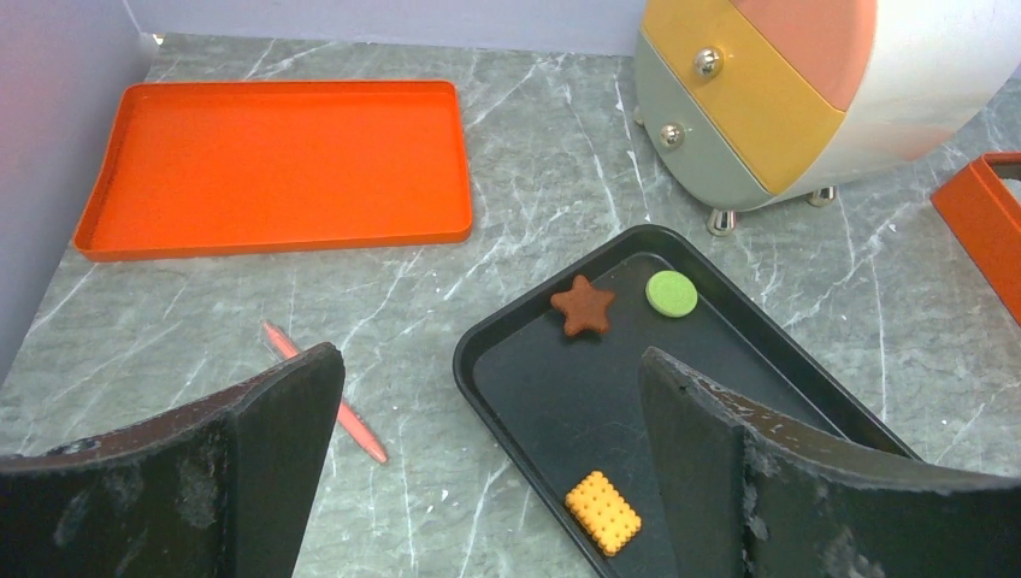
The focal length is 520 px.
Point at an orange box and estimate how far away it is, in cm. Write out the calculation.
Pixel: (257, 167)
Opposite edges: (100, 173), (465, 156)
Size in the image = √((465 − 100)² + (173 − 156)²) = 365 px
True size ≈ 32.4 cm
Distance = focal length × true size / size in the image = 520 × 32.4 / 365 = 46.2 cm
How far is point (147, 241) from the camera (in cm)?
43.1
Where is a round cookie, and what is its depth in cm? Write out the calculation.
Pixel: (671, 294)
Opposite edges: (645, 294), (696, 294)
Size in the image = 696 − 645 = 51 px
True size ≈ 4.5 cm
Distance = focal length × true size / size in the image = 520 × 4.5 / 51 = 45.9 cm
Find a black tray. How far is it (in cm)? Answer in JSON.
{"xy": [547, 384], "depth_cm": 40.3}
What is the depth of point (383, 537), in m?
0.338
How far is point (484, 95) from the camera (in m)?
0.564
